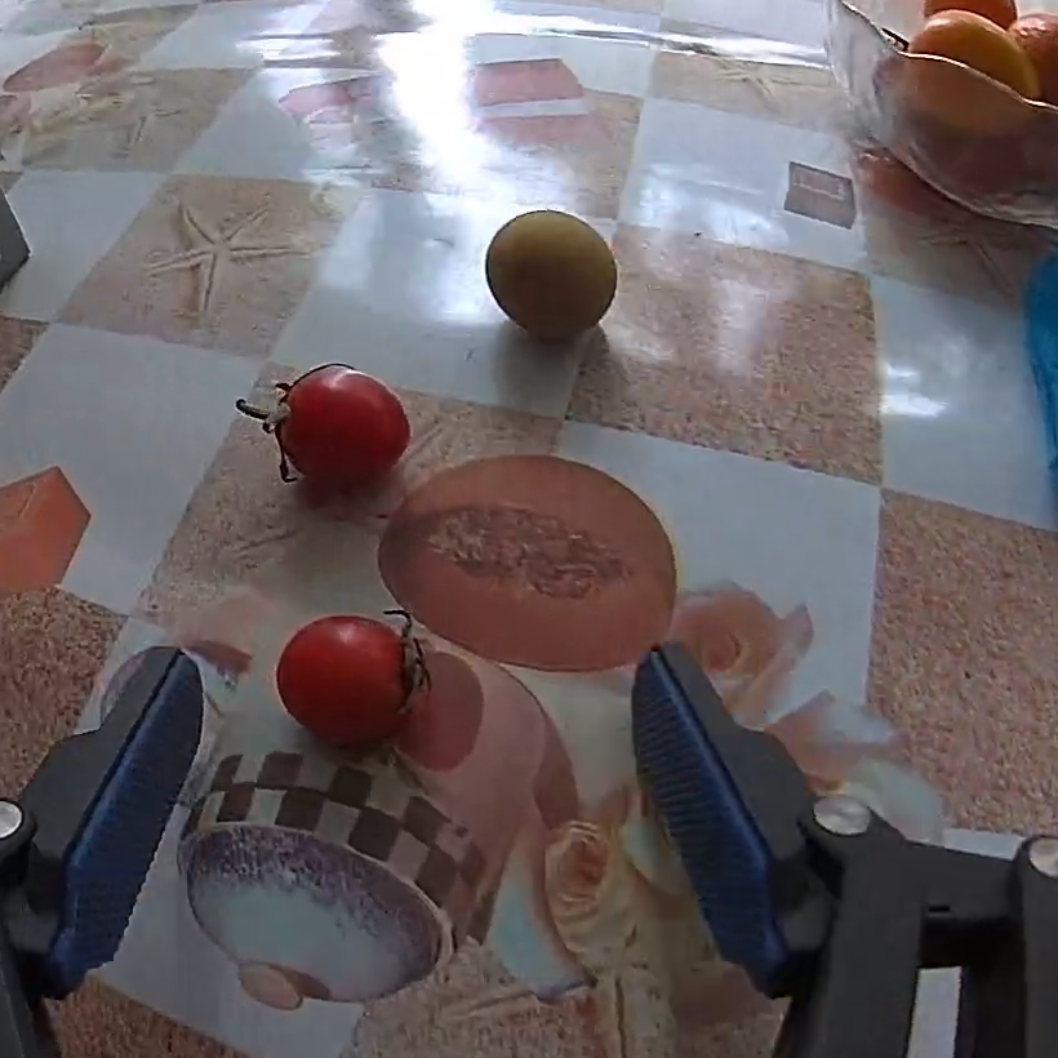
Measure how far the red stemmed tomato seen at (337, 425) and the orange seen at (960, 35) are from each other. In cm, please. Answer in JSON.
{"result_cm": 18.0}
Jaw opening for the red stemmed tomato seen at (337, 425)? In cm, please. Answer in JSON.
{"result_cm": 2.3}
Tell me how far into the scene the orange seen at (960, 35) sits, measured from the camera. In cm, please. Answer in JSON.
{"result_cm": 14.1}
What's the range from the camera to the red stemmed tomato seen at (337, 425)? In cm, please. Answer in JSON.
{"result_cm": 13.7}
